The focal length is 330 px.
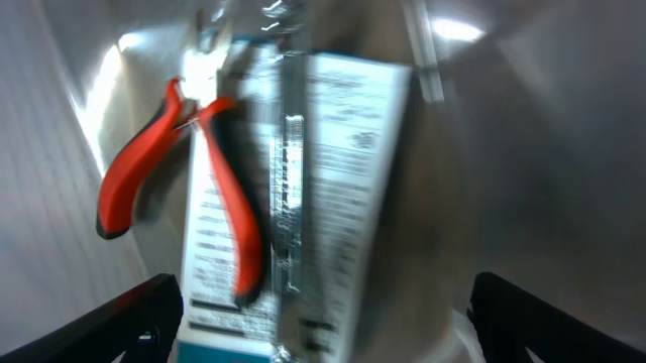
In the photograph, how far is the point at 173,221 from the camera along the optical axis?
0.168 meters

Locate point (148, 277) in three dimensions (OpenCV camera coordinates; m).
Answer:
(-0.092, 0.052, 0.174)

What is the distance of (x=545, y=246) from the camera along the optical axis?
169mm

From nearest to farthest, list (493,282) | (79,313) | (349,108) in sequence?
(493,282), (349,108), (79,313)

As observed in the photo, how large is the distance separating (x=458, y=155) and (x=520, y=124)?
0.106 ft

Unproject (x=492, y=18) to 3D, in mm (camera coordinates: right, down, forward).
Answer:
(78, -73, 147)

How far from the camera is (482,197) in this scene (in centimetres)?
16.4

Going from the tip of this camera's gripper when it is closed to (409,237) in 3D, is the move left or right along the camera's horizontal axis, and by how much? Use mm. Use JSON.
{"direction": "right", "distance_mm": 46}

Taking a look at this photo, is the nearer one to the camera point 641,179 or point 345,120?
point 345,120

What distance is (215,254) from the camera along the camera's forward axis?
145 mm

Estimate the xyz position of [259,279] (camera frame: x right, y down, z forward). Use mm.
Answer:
(-26, 43, 142)

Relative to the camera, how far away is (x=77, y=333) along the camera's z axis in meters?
0.060

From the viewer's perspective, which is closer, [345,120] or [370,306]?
[345,120]

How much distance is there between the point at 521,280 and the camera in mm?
173

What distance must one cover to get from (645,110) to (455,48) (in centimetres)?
9.6

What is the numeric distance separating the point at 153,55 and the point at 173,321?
0.120 meters

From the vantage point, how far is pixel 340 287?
15.6 cm

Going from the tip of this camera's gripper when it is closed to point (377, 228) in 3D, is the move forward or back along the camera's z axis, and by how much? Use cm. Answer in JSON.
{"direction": "forward", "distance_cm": 7.2}

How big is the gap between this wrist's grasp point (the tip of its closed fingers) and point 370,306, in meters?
0.092

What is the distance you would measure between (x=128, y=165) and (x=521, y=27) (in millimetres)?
187

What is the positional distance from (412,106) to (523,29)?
0.197 feet

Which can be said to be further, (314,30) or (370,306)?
(370,306)

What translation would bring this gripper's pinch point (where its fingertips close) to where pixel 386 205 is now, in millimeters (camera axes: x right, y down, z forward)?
(33, -22, 70)

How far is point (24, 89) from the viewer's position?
0.511 feet

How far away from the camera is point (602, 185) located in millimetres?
162

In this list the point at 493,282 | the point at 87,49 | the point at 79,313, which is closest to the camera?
the point at 493,282

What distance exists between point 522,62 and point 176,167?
0.173 metres
